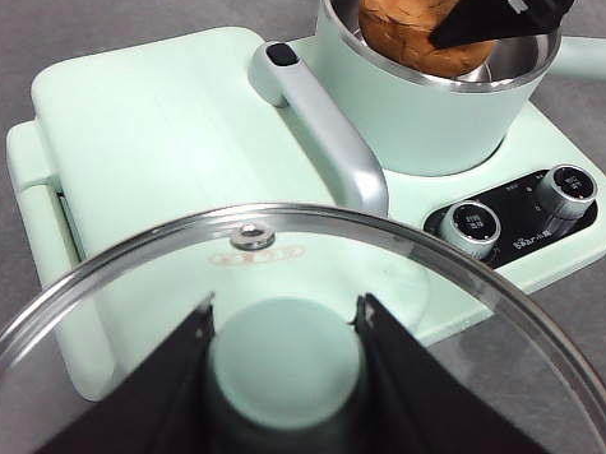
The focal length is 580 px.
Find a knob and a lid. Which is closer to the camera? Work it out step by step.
Knob: at (471, 226), depth ≈ 35.5 cm
Lid: at (239, 255), depth ≈ 18.4 cm
Comparison: 18.4 < 35.5
Answer: lid
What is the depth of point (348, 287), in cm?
18.3
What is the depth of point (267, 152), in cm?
35.9
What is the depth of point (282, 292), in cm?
18.1
